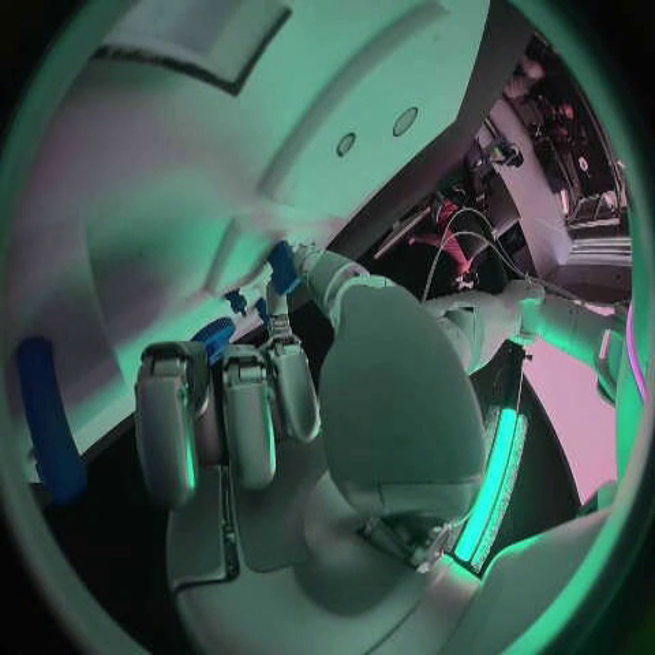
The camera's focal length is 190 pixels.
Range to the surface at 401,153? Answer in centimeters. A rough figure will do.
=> 12
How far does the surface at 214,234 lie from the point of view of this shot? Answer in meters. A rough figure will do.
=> 0.08
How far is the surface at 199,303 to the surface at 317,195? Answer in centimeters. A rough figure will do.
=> 10
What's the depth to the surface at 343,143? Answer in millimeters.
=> 74
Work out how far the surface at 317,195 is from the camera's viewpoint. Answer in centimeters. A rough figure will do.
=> 10
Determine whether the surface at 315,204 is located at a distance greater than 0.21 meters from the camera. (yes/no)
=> No.
